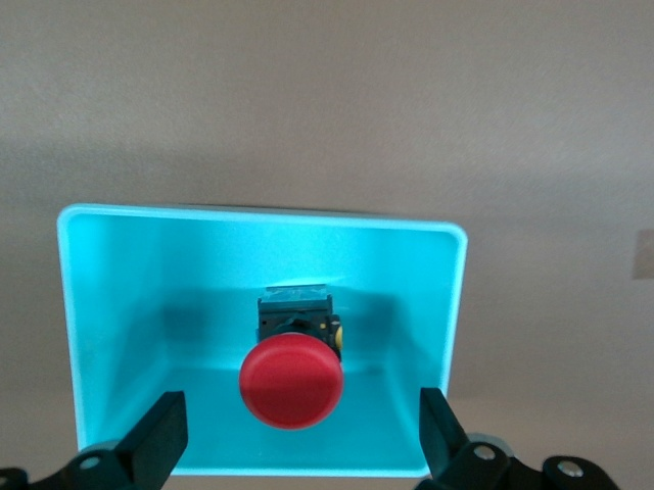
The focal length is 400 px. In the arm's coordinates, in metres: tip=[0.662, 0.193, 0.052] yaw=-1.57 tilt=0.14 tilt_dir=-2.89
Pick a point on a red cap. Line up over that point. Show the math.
Red cap: at (291, 383)
Spot straight below the gripper: (305, 399)
Error right in the picture ≈ -0.004 m
Error up in the picture ≈ 0.017 m
Picture right, in the arm's axes = (cos(yaw), sin(yaw)) = (cos(-1.57), sin(-1.57)) = (0.001, -1.000)
Picture up, in the arm's axes = (-sin(yaw), cos(yaw)) = (1.000, 0.001)
Move = error right × picture right + error up × picture up = -0.004 × (0.001, -1.000) + 0.017 × (1.000, 0.001) = (0.017, 0.004) m
New position = tip + move = (0.662, 0.193) + (0.017, 0.004) = (0.679, 0.197) m
Distance to move = √(0.017² + 0.004²) = 0.017 m
Lined up before the move (within 0.02 m)? 0.017 < 0.02, so yes
